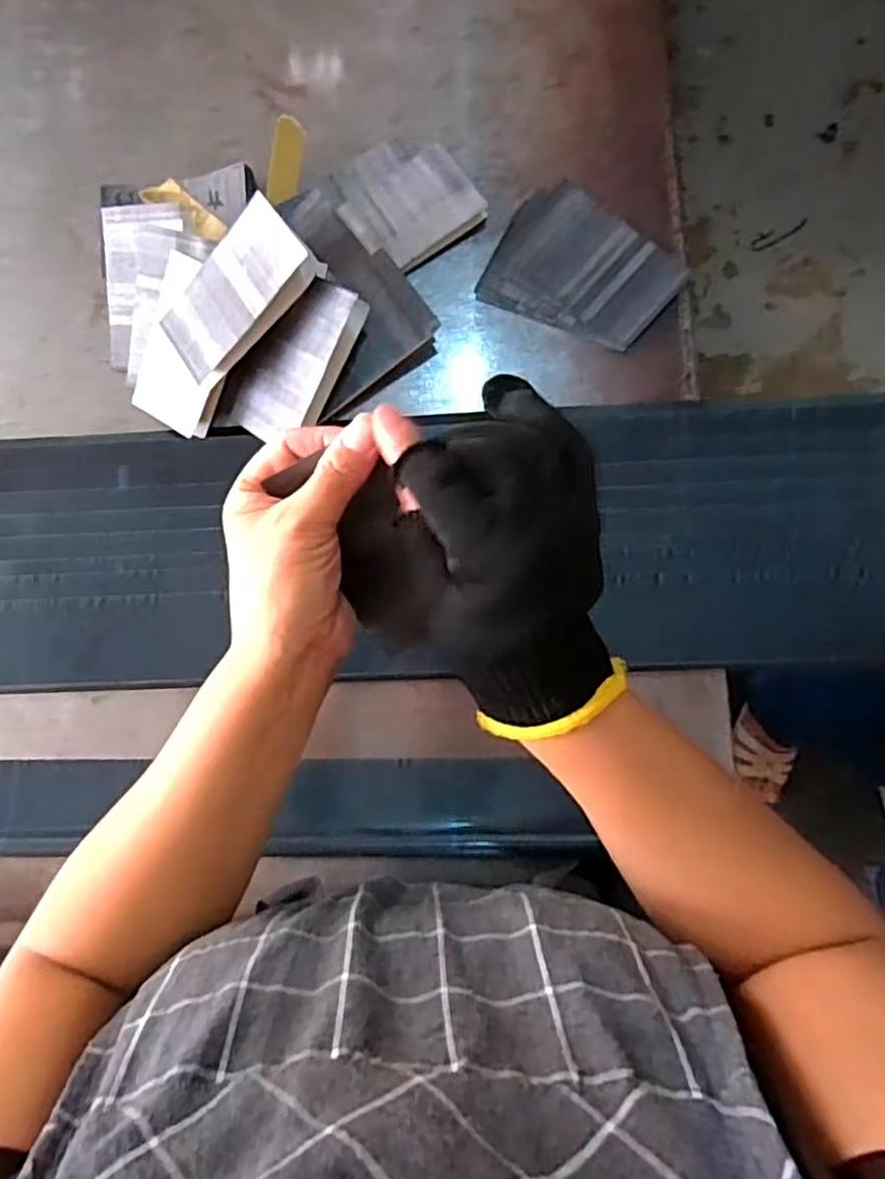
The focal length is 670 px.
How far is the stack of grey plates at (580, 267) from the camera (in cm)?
50.1
